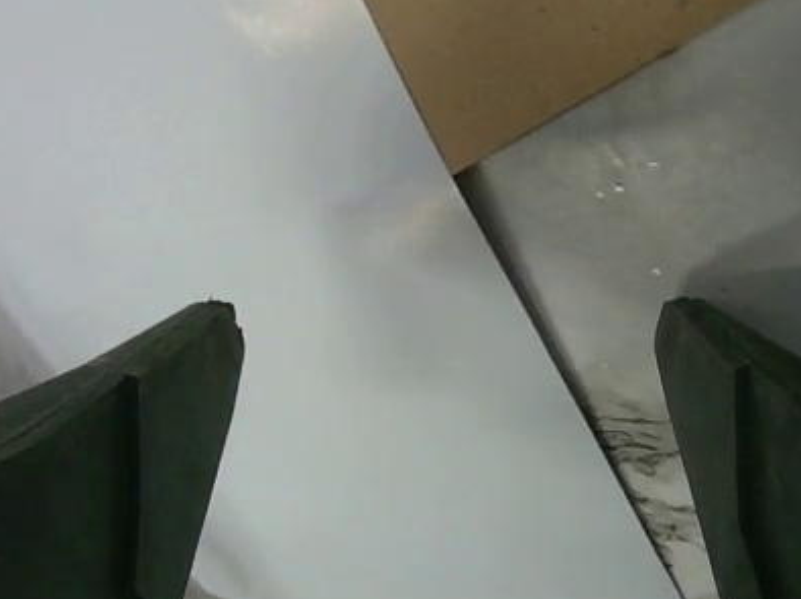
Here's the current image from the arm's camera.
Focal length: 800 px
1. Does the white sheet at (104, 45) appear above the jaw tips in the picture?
yes
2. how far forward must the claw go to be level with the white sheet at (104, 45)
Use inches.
3.7
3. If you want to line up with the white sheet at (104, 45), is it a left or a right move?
left
